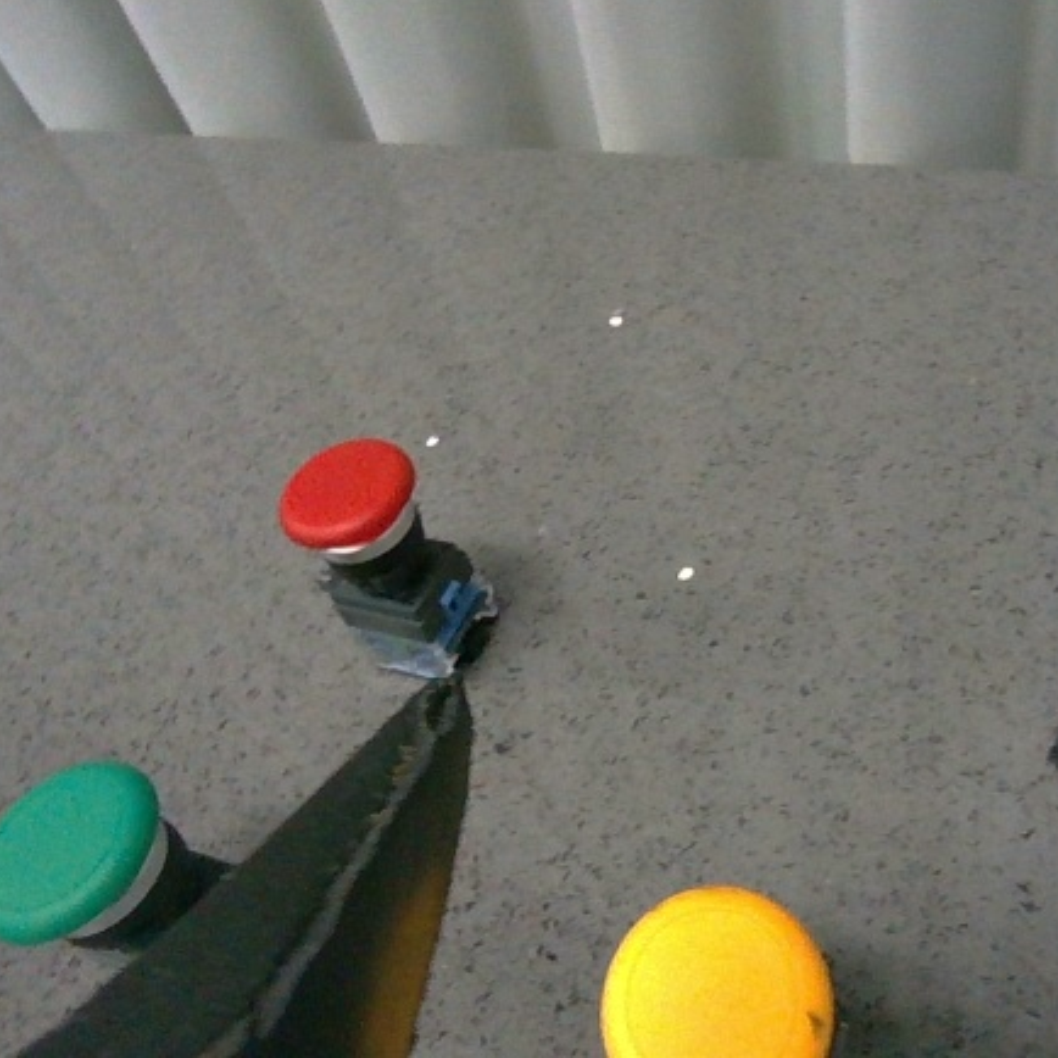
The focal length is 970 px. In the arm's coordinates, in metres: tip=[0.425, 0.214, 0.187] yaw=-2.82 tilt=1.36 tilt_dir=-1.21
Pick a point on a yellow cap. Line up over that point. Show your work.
Yellow cap: at (717, 973)
Going straight down, the gripper lands at: (807, 1002)
Error right in the picture ~ -0.014 m
Error up in the picture ~ 0.005 m
Picture right, in the arm's axes = (cos(yaw), sin(yaw)) = (cos(-2.82), sin(-2.82)) = (-0.949, -0.316)
Picture up, in the arm's axes = (-sin(yaw), cos(yaw)) = (0.316, -0.949)
Move = error right * picture right + error up * picture up = -0.014 * (-0.949, -0.316) + 0.005 * (0.316, -0.949) = (0.015, 0.000) m
Target = tip + move = (0.425, 0.214) + (0.015, 0.000) = (0.440, 0.214) m
Distance to move = sqrt(0.015**2 + 0.000**2) = 0.015 m
Lined up before the move (within 0.02 m)? 0.015 < 0.02, so yes
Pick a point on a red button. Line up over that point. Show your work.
Red button: at (349, 491)
Going straight down, the gripper lands at: (807, 1002)
Error right in the picture ~ -0.108 m
Error up in the picture ~ 0.133 m
Picture right, in the arm's axes = (cos(yaw), sin(yaw)) = (cos(-2.82), sin(-2.82)) = (-0.949, -0.316)
Picture up, in the arm's axes = (-sin(yaw), cos(yaw)) = (0.316, -0.949)
Move = error right * picture right + error up * picture up = -0.108 * (-0.949, -0.316) + 0.133 * (0.316, -0.949) = (0.145, -0.092) m
Target = tip + move = (0.425, 0.214) + (0.145, -0.092) = (0.570, 0.122) m
Distance to move = sqrt(0.145**2 + (-0.092)**2) = 0.172 m
Lined up before the move (within 0.02 m)? 0.172 >= 0.02, so no
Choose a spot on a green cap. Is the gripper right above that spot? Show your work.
Green cap: at (67, 849)
Going straight down, the gripper lands at: (807, 1002)
Error right in the picture ~ -0.148 m
Error up in the picture ~ 0.036 m
Picture right, in the arm's axes = (cos(yaw), sin(yaw)) = (cos(-2.82), sin(-2.82)) = (-0.949, -0.316)
Picture up, in the arm's axes = (-sin(yaw), cos(yaw)) = (0.316, -0.949)
Move = error right * picture right + error up * picture up = -0.148 * (-0.949, -0.316) + 0.036 * (0.316, -0.949) = (0.152, 0.013) m
Target = tip + move = (0.425, 0.214) + (0.152, 0.013) = (0.577, 0.227) m
Distance to move = sqrt(0.152**2 + 0.013**2) = 0.153 m
Lined up (within 0.02 m)? 0.153 >= 0.02, so no
